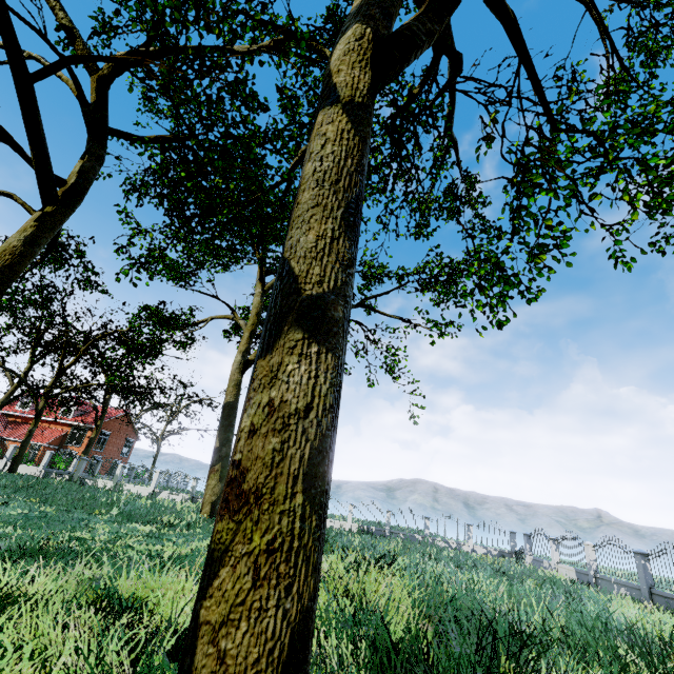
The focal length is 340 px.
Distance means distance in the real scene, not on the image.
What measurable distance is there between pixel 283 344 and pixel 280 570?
65.2 inches

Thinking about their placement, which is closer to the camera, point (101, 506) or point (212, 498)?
point (101, 506)

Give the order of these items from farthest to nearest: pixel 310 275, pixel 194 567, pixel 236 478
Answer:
pixel 194 567
pixel 310 275
pixel 236 478

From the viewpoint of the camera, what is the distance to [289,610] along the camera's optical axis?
2297 mm

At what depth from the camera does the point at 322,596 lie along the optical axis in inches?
245

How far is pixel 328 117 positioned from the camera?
3934mm

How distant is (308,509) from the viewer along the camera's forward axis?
2.54 meters

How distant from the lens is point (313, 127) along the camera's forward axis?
4152 mm

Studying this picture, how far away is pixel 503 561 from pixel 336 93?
2874cm

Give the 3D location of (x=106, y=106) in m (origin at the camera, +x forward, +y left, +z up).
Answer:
(10.34, 7.06, 7.06)

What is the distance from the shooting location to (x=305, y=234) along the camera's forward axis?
131 inches

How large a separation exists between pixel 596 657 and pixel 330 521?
2193 centimetres

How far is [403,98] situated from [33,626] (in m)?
16.4

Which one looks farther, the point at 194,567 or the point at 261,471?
the point at 194,567

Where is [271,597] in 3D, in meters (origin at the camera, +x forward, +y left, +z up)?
(2.27, 0.44, -1.76)

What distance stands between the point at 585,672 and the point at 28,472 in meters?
37.4

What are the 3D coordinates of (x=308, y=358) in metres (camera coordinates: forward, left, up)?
(2.89, 0.25, -0.19)

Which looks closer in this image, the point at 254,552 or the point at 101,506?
the point at 254,552

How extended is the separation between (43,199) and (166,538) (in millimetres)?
11674

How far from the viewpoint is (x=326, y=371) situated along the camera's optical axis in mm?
2930

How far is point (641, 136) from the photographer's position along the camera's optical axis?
13.4m

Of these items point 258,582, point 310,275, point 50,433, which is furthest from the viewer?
point 50,433

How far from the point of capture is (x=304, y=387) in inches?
110
